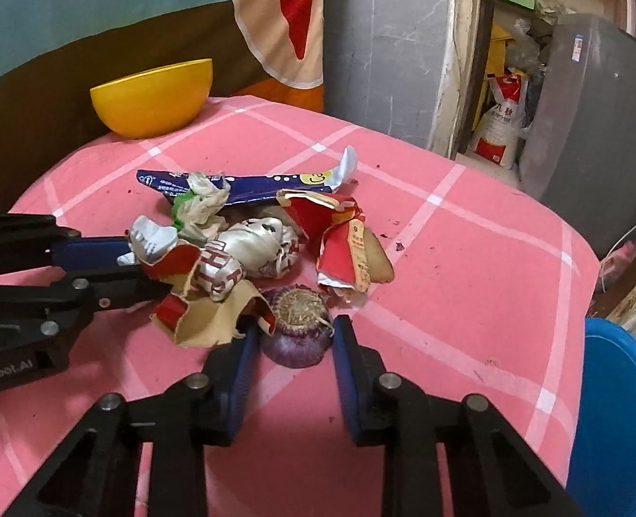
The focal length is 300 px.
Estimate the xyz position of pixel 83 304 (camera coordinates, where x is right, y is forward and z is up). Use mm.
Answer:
(-89, 85, -19)

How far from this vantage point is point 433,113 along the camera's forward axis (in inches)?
21.12

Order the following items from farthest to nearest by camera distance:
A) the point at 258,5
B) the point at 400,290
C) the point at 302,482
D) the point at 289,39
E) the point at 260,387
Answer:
the point at 289,39 > the point at 258,5 > the point at 400,290 > the point at 260,387 > the point at 302,482

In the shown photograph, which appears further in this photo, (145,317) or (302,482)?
(145,317)

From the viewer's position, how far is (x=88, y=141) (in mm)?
248

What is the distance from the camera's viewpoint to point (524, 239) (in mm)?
159

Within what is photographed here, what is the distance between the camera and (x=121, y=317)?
119 millimetres

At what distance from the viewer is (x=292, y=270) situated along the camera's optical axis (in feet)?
0.485

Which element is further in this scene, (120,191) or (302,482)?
(120,191)

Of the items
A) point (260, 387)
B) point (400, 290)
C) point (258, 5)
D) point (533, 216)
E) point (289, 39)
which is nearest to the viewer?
point (260, 387)

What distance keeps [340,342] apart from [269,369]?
0.031 m

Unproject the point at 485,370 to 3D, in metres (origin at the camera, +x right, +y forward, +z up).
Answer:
(0.073, 0.105, -0.048)

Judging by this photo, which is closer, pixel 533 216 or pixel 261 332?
pixel 261 332

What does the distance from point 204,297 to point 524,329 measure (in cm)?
14.5

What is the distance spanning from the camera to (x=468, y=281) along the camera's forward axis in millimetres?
143

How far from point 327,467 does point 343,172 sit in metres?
0.153

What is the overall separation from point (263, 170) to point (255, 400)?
16.4cm

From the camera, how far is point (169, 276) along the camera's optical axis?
11.4 centimetres

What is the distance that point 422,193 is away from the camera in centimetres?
19.8

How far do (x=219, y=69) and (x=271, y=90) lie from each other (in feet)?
0.352

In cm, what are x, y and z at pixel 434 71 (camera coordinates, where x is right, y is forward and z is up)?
(24.3, 46.9, 37.1)

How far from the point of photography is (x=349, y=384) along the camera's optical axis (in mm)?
84

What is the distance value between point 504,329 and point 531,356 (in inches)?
0.79
